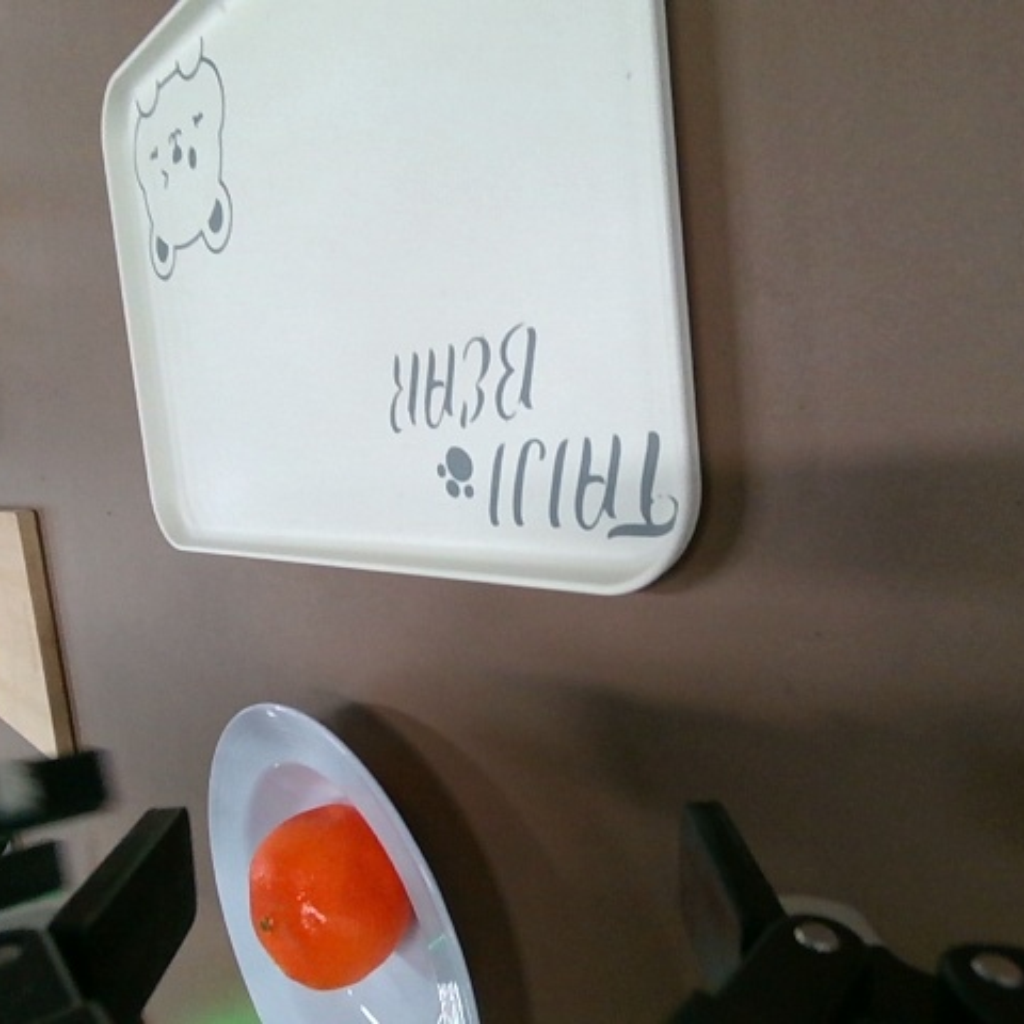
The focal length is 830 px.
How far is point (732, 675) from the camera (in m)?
0.237
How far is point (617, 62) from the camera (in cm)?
23.0
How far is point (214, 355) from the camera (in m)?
0.435
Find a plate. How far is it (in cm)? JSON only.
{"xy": [282, 766], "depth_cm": 40.0}
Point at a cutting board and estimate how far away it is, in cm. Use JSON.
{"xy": [11, 598], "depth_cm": 80.8}
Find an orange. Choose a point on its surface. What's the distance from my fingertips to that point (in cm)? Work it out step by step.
Where the fingertips would meet: at (439, 815), depth ≈ 16.4 cm
Orange: at (329, 897), depth ≈ 34.5 cm
Ahead = object depth - fingertip depth = 34.5 - 16.4 = 18.1 cm
Right of the fingertips ≈ -5.8 cm
Down from the fingertips ≈ 10.1 cm
Total distance = √(ahead² + right² + down²) = √(18.1² + (-5.8)² + 10.1²) = 21.5 cm
